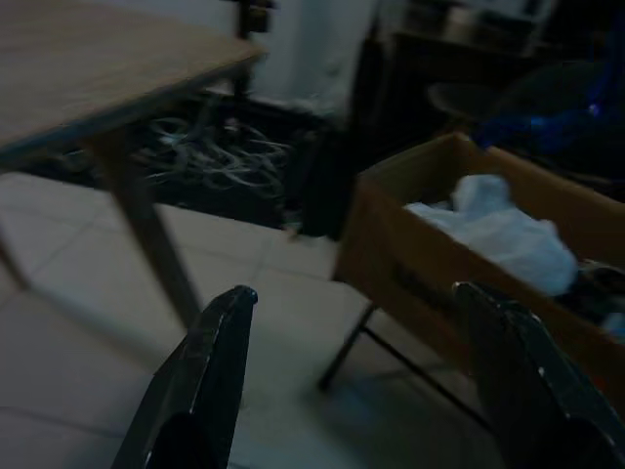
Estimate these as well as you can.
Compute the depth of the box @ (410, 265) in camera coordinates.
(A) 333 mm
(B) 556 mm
B
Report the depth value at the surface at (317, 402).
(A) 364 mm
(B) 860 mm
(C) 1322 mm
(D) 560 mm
B
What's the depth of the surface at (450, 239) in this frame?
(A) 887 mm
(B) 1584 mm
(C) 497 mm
C
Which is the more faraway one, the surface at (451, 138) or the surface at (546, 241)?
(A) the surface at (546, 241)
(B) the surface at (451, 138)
B
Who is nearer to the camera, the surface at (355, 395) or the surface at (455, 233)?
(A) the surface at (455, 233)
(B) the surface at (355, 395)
A
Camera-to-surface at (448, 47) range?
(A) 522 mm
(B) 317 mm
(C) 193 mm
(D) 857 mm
D
